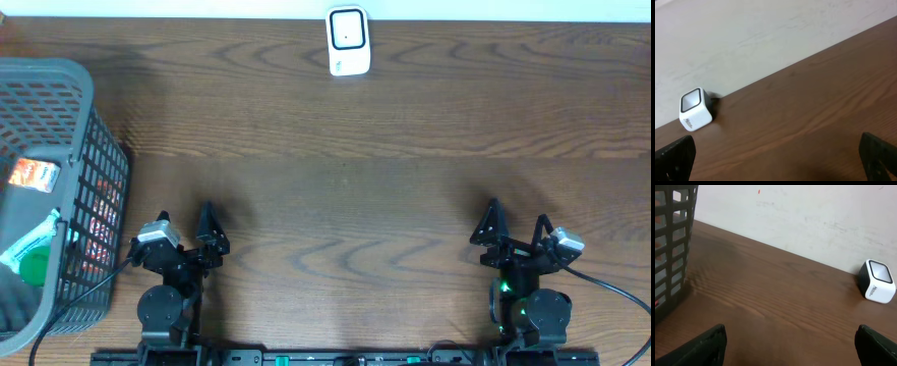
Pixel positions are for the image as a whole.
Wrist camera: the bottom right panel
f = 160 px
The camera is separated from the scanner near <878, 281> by 17.8 inches.
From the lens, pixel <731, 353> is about 10.0 inches away.
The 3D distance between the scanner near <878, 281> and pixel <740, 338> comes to 15.9 inches.
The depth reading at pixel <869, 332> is 3.0 inches.
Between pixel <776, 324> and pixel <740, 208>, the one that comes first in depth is pixel <776, 324>.
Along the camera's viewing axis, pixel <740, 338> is 10.9 inches out.
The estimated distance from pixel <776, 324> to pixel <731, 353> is 3.9 inches.
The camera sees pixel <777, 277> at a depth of 18.1 inches.
